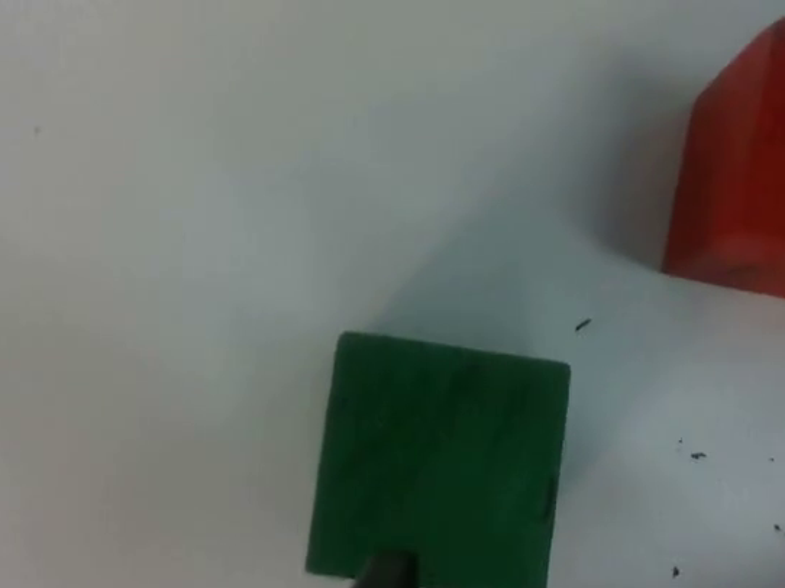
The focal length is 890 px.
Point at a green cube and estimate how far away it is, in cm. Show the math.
Position in the image: (442, 448)
Edge pixels: (424, 586), (456, 347)
Size in the image = √((456 - 424)² + (586 - 347)²) = 241 px
True size ≈ 4.8 cm
Distance = focal length · true size / size in the image = 890 · 4.8 / 241 = 17.7 cm
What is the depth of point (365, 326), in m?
0.229
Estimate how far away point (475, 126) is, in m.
0.236
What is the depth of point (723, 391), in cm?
23.3
